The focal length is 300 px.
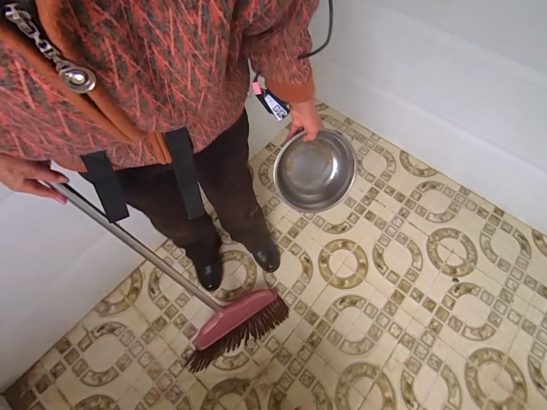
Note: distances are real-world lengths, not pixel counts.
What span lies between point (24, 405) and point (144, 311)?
39.0cm

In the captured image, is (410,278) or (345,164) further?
(410,278)

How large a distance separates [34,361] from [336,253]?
1.049 m

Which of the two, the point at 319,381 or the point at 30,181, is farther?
the point at 319,381

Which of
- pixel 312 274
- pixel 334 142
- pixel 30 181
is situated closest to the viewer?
pixel 30 181

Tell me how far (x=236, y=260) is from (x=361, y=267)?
467 mm

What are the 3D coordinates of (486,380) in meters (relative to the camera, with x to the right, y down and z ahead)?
(0.687, 0.562, 0.924)

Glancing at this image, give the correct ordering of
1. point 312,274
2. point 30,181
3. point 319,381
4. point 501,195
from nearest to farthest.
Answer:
point 30,181, point 319,381, point 312,274, point 501,195

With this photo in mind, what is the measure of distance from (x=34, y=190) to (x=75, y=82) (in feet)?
1.459

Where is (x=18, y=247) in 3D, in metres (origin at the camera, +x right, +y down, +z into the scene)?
(-0.572, 0.092, 0.747)

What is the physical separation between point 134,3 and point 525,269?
137.9 centimetres

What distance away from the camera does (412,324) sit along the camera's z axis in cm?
100.5

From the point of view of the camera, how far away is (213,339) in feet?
3.315

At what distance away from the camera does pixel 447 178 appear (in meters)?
1.196

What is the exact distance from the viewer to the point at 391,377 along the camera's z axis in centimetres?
95.6

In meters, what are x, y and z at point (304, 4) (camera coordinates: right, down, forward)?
(0.033, -0.207, 0.291)

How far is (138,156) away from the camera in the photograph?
433 millimetres

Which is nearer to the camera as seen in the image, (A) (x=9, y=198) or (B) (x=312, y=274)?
(A) (x=9, y=198)

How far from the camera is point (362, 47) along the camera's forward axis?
111.4cm

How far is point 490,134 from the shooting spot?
3.082 ft

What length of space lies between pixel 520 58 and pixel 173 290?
4.298 ft

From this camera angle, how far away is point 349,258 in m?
1.116

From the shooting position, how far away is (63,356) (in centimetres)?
107.4
